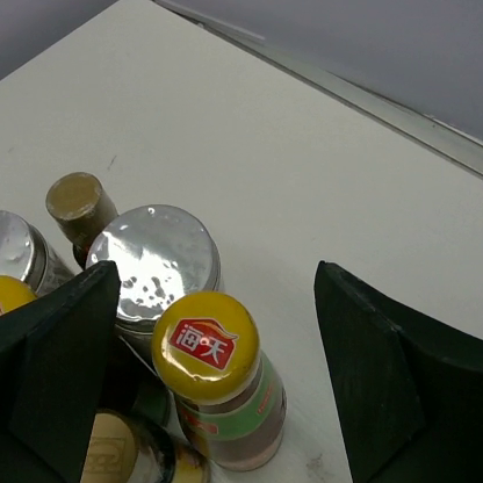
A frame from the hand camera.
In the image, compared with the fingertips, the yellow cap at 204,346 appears lower.
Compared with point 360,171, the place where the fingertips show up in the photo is lower.
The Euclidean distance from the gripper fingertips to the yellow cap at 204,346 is 0.025 m.
